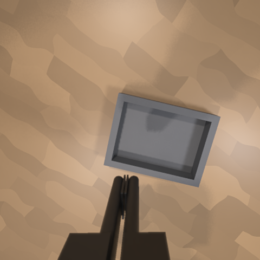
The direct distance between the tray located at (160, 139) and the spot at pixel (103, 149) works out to 63 millimetres.
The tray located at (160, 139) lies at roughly 216 millimetres from the camera.
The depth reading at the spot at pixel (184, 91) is 207 millimetres.
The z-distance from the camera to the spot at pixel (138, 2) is 195 millimetres.
